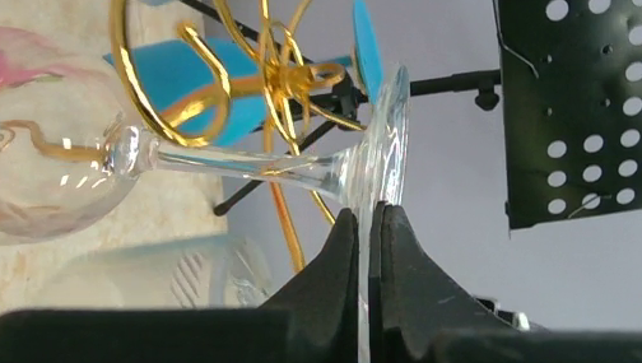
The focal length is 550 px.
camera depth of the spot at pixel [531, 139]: 61.8 cm
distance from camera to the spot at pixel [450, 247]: 89.9 cm
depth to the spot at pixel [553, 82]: 57.6 cm
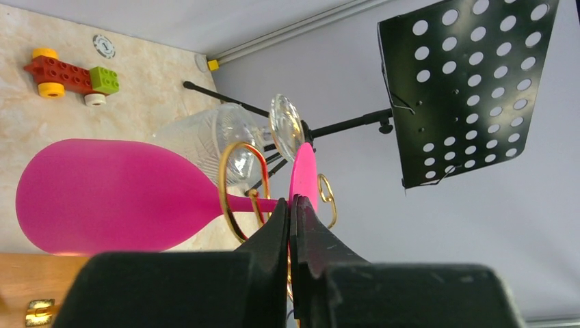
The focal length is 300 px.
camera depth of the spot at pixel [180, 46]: 73.4 cm
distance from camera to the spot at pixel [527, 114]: 57.0 cm
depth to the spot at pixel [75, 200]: 13.1 cm
